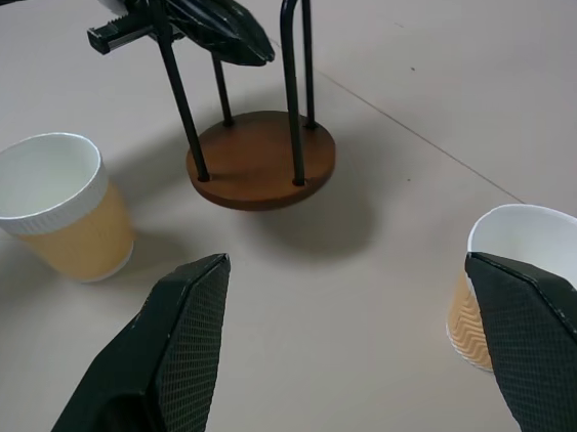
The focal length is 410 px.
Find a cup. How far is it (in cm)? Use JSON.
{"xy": [49, 193], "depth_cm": 28.3}
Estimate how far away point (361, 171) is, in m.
0.35
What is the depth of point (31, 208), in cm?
27.1
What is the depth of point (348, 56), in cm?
46.5
